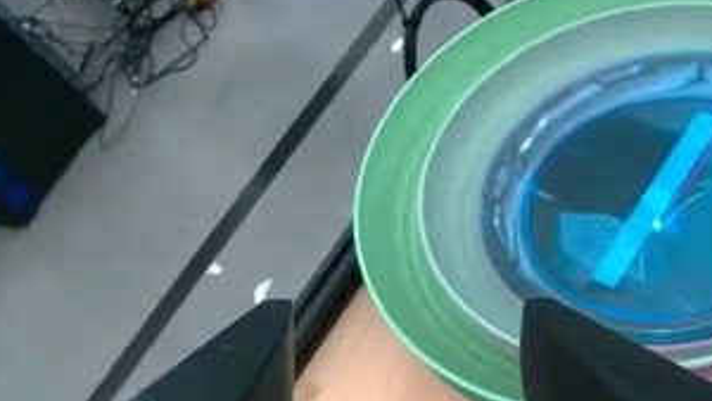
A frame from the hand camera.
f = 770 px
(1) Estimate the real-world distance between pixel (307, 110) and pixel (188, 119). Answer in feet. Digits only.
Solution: 1.4
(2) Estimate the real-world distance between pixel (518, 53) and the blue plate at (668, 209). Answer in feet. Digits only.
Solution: 0.4
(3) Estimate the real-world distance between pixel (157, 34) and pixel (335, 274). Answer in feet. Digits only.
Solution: 7.8
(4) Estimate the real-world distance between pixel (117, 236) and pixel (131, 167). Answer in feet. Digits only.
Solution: 0.8
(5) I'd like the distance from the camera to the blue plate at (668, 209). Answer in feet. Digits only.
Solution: 1.1
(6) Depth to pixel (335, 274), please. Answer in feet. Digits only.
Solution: 1.5
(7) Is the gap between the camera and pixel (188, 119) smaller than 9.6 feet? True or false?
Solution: true
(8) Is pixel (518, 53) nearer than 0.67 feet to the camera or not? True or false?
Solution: false
